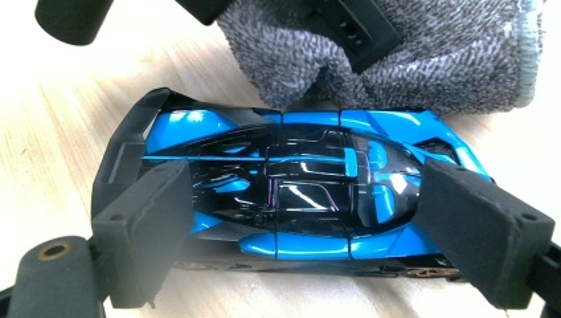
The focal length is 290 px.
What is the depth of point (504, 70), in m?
0.112
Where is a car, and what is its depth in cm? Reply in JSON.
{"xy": [306, 175], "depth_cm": 9.8}
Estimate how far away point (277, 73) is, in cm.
11.8
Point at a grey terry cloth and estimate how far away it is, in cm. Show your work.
Position in the image: (461, 69)
Opposite edges: (236, 56), (539, 56)
Size in the image = 539 − 236 = 303 px
True size ≈ 11.5 cm
Depth = focal length × true size ÷ size in the image = 290 × 11.5 ÷ 303 = 11.0 cm
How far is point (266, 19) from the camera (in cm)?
10.7
